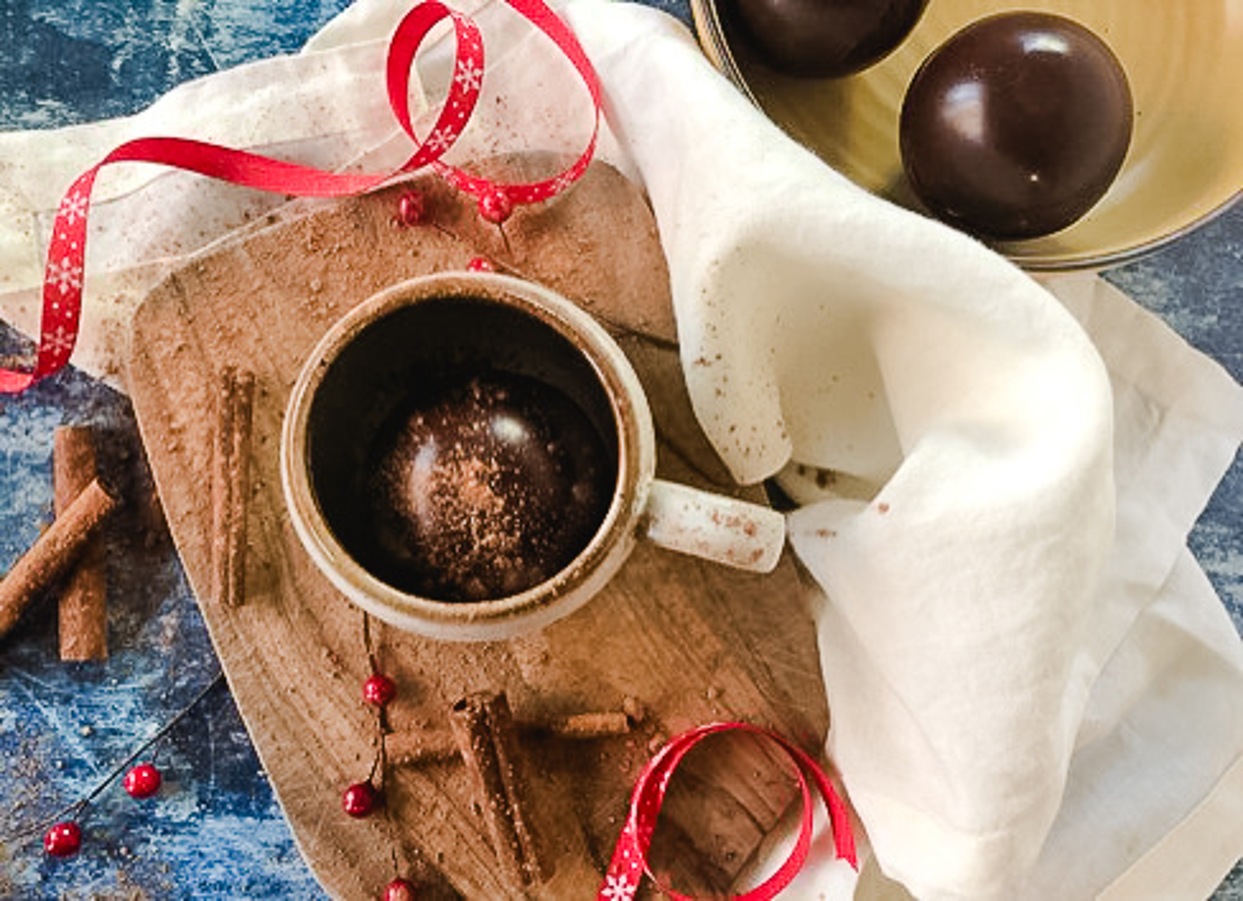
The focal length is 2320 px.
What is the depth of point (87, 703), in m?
0.683
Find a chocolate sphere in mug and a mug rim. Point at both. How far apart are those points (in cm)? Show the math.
Chocolate sphere in mug: at (485, 487), depth ≈ 58.4 cm
Mug rim: at (559, 581), depth ≈ 55.9 cm
Offset in the image plane ≈ 2.9 cm
Depth offset = 58.4 − 55.9 = 2.5 cm
Distance = √(offset in the image plane² + depth offset²) = √(2.9² + 2.5²) = 3.8 cm
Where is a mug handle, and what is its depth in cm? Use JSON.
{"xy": [714, 528], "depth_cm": 55.6}
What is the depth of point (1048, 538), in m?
0.581
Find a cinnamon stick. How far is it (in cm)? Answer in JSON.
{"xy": [551, 726], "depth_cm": 61.5}
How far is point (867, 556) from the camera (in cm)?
60.1
